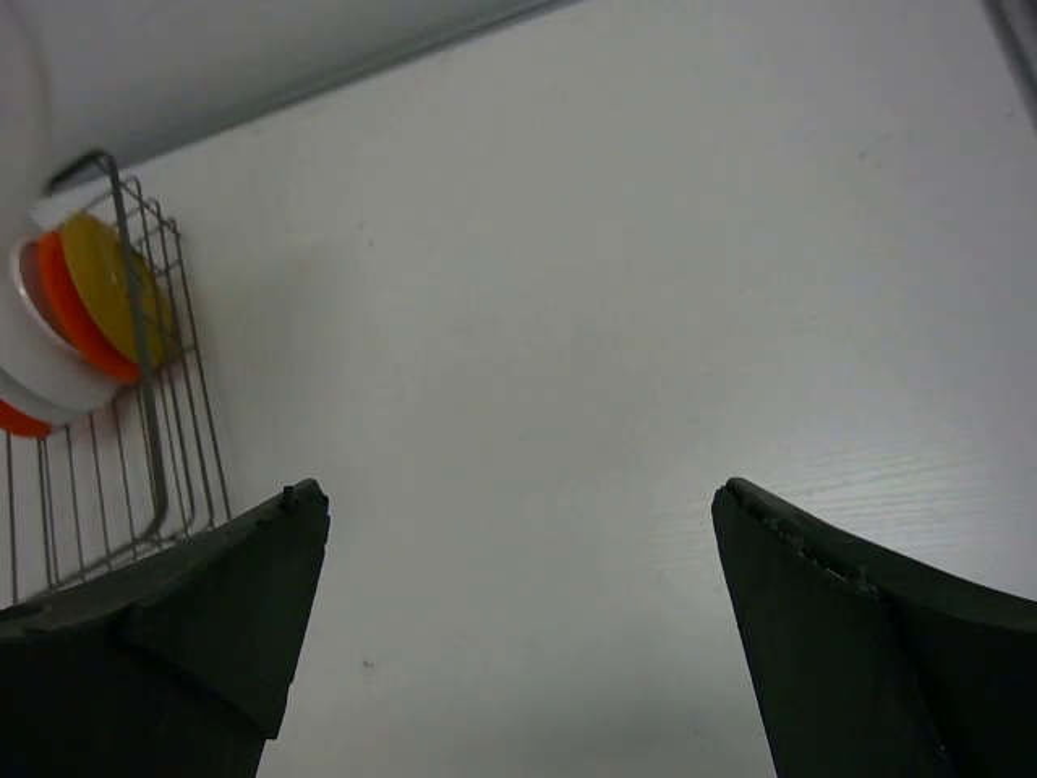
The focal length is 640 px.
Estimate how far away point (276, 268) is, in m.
0.63
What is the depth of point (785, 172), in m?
0.48
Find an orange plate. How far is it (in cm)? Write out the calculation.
Pixel: (85, 333)
Endpoints: (37, 243), (119, 380)
Apparent size = √((119 − 37)² + (380 − 243)²) = 160 px
Actual size ≈ 12.7 cm
Depth = focal length × actual size / apparent size = 640 × 12.7 / 160 = 50.8 cm
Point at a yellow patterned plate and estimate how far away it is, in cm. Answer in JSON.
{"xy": [91, 250], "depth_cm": 53.1}
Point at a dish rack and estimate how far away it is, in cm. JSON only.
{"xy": [123, 482], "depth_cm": 60.4}
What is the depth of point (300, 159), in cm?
66.3
